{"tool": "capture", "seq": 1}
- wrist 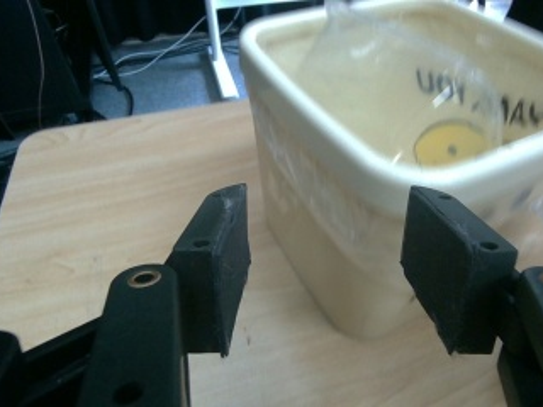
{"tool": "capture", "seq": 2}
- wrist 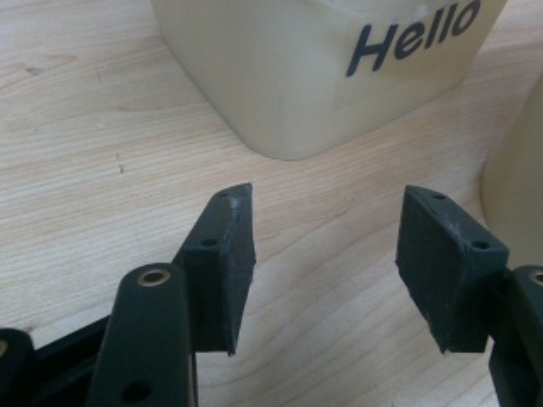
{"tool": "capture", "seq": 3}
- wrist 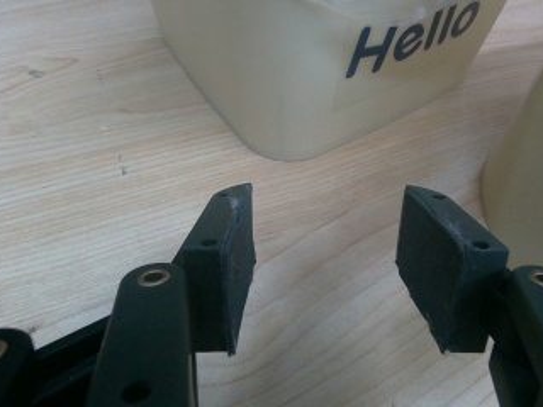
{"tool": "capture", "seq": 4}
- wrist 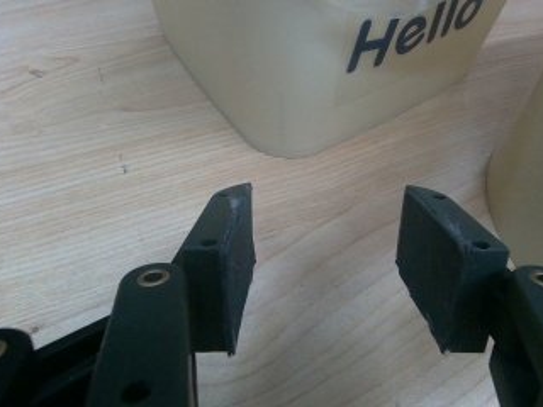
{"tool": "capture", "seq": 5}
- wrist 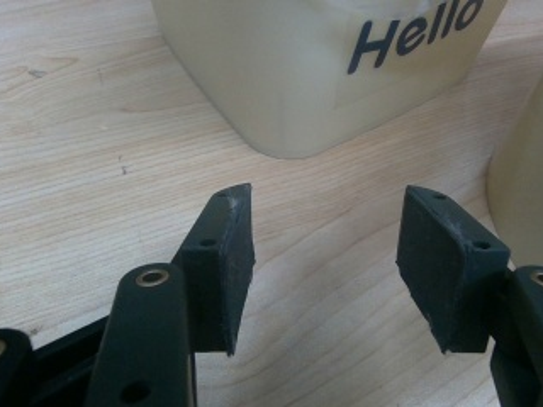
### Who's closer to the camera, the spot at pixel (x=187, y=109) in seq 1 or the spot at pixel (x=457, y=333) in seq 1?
The spot at pixel (x=457, y=333) in seq 1.

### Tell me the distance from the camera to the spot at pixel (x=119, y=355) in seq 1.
Approximately 5.5 centimetres.

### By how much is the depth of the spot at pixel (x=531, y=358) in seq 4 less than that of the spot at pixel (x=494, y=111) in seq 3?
12.8 centimetres.

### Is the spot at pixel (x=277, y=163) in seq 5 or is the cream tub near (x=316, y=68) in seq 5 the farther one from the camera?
The spot at pixel (x=277, y=163) in seq 5.

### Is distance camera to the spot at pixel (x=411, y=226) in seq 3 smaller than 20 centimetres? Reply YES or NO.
YES.

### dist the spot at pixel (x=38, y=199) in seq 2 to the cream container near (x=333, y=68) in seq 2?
Approximately 12.8 centimetres.

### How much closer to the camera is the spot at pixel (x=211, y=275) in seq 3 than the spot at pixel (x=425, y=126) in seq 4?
9.8 centimetres.

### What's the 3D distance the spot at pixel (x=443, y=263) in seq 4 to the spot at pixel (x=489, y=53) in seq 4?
Approximately 18.2 centimetres.

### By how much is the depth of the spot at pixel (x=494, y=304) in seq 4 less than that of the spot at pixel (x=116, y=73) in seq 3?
13.0 centimetres.

